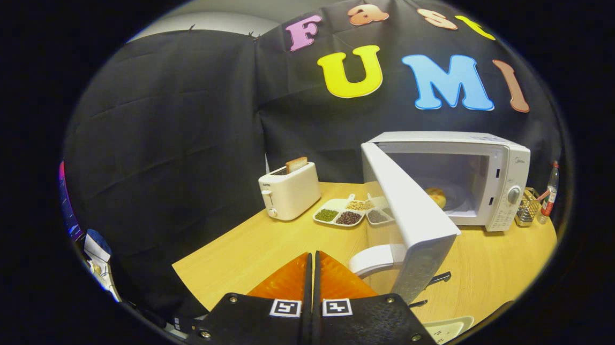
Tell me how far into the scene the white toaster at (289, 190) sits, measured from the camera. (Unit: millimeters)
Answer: 516 millimeters.
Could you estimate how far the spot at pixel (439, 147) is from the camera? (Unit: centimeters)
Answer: 28.4 centimeters.
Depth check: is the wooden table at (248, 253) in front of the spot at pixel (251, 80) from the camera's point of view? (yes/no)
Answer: Yes.
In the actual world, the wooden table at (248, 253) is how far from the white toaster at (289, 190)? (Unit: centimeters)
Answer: 23.9 centimeters.
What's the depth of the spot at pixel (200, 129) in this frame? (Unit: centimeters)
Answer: 69.3 centimeters.
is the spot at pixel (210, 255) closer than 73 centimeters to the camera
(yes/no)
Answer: Yes.
